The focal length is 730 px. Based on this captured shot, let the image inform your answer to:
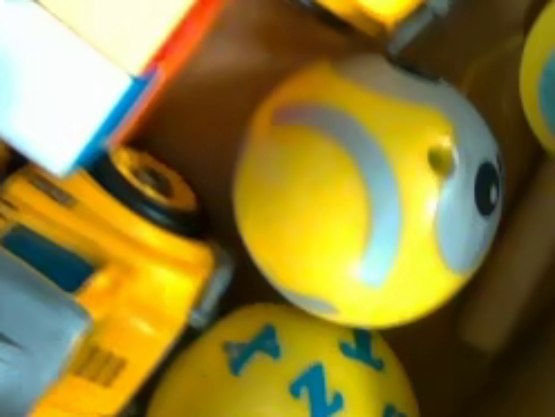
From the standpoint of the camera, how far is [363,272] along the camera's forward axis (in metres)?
0.141

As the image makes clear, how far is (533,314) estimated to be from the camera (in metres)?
0.193

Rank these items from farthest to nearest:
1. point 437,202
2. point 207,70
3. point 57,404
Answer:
point 207,70 > point 57,404 > point 437,202

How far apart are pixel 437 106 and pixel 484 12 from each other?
0.153ft

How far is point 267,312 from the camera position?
0.164 meters

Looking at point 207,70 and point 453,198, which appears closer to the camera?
point 453,198

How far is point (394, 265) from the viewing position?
140mm

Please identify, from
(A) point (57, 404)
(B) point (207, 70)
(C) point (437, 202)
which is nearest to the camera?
(C) point (437, 202)

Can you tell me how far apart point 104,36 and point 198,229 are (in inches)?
2.10

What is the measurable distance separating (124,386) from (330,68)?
8.1 centimetres

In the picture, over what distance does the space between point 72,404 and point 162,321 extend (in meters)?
0.026

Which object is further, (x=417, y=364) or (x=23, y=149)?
(x=417, y=364)

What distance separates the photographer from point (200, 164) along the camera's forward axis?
7.55 inches

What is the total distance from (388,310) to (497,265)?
52 millimetres

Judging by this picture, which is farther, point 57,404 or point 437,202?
point 57,404

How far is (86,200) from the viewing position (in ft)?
0.513

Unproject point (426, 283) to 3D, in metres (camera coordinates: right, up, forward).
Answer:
(0.030, -0.015, 0.144)

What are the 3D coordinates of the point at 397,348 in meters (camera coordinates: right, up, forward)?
(0.034, -0.039, 0.200)

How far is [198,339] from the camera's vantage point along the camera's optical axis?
0.171 metres

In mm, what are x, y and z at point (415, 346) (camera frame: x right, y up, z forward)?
(39, -39, 200)

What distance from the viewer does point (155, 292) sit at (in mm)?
158

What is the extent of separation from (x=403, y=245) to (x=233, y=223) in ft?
0.211

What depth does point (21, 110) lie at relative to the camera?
0.466ft
